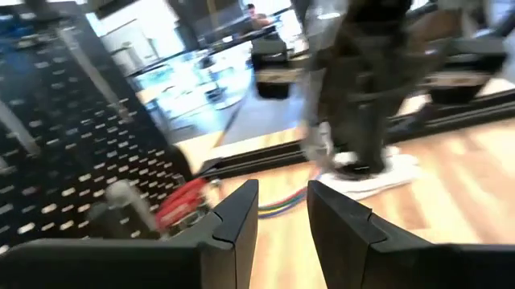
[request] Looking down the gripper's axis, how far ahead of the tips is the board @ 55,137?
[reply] 17.9 cm
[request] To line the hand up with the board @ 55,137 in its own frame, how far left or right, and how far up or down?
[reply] left by 24.0 cm; down by 3.4 cm
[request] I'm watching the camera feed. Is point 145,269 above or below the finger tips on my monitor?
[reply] below
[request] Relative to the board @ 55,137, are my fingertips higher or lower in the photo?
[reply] lower
